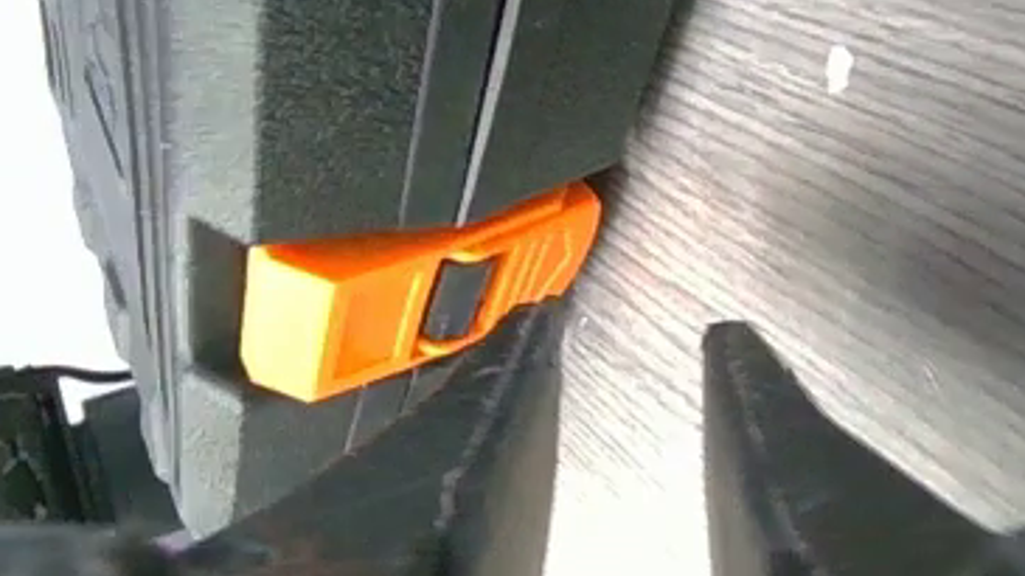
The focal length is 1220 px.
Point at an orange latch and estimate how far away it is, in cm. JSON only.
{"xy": [366, 304], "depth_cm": 17.0}
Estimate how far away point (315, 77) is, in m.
0.14
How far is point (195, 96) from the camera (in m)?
0.14
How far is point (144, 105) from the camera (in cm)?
15.9
